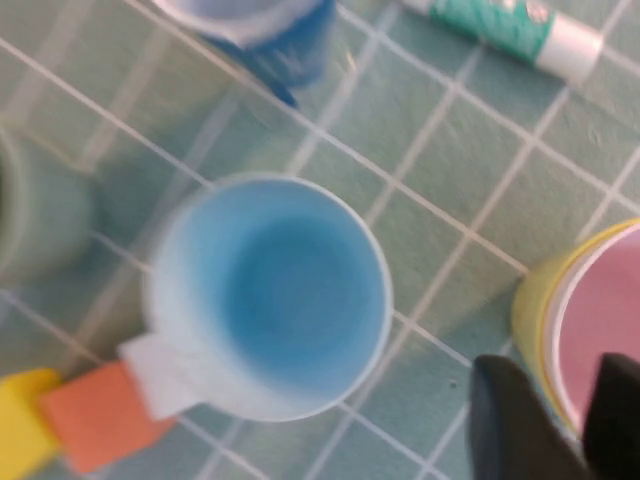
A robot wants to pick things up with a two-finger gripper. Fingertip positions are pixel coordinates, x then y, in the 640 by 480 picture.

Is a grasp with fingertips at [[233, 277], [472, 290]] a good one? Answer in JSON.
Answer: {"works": false, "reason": "misses"}

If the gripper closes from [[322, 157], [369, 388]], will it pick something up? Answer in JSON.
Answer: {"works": true}

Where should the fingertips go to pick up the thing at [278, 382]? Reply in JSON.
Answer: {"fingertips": [[154, 348], [403, 312]]}

